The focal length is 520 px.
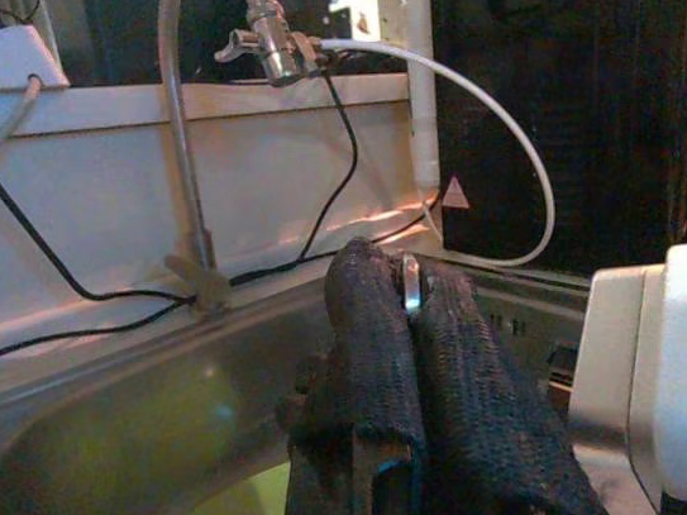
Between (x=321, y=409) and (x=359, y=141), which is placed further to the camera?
(x=359, y=141)

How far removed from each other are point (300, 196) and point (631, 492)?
590 mm

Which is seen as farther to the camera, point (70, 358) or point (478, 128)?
point (478, 128)

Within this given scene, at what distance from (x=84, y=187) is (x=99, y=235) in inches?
1.90

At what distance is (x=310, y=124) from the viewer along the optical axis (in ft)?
2.15

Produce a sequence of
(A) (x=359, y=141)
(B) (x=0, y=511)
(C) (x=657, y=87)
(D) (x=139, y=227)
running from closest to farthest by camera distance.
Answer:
(B) (x=0, y=511) < (C) (x=657, y=87) < (D) (x=139, y=227) < (A) (x=359, y=141)

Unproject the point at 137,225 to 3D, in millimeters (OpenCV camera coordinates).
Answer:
(-209, -31, 527)

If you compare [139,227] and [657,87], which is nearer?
[657,87]

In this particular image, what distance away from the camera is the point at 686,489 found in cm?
8.0

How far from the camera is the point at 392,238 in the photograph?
0.74 meters

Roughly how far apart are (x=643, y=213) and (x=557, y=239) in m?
0.09

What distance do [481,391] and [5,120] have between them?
19.18 inches

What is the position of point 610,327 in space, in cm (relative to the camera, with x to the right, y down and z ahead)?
(5.0, 1.3, 9.5)

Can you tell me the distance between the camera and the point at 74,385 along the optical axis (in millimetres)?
435

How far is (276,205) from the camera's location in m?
0.64

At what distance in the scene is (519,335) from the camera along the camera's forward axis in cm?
52.8

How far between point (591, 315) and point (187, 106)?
49.3cm

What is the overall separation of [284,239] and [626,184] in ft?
1.29

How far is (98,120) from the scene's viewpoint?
1.569 feet

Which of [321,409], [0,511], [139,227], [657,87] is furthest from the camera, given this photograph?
[139,227]

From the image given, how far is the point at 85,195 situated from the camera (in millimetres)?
488

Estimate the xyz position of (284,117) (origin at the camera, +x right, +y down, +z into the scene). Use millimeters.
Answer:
(-72, -170, 629)

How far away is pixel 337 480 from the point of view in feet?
0.19
